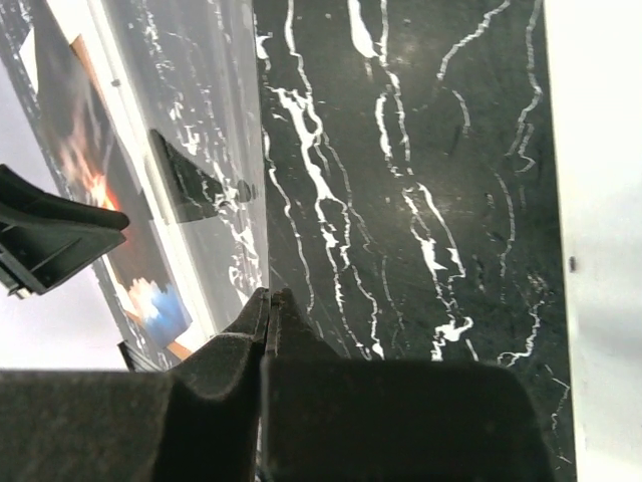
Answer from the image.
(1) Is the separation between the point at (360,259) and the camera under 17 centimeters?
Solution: no
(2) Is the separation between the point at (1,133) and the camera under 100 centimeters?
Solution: yes
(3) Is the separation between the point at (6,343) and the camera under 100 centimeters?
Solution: yes
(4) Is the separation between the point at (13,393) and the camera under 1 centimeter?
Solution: no
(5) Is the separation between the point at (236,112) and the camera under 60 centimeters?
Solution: yes
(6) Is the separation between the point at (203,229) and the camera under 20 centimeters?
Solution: no
